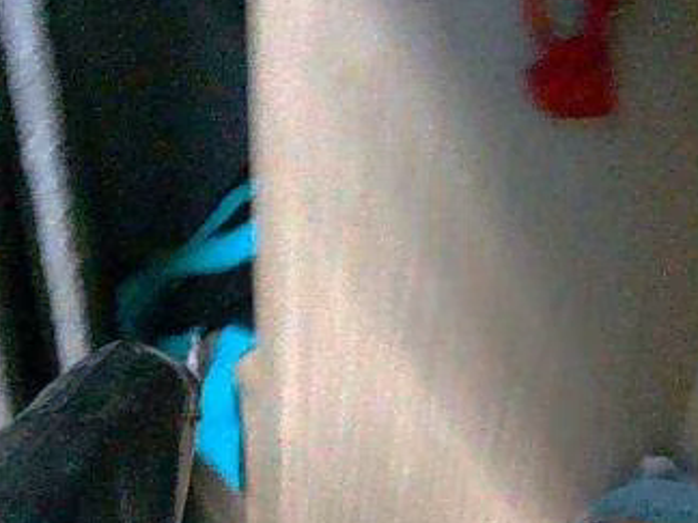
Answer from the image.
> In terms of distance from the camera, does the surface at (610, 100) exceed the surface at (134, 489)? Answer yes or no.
Yes
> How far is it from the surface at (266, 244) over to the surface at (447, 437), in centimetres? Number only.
18.4
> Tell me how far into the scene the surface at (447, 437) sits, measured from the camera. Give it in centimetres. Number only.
52.1
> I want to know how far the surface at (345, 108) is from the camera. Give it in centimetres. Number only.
39.8
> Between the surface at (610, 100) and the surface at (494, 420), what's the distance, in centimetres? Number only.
20.4
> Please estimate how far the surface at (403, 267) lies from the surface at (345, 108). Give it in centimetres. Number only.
9.2
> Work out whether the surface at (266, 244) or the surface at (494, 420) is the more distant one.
surface at (494, 420)
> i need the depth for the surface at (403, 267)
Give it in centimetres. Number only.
44.9
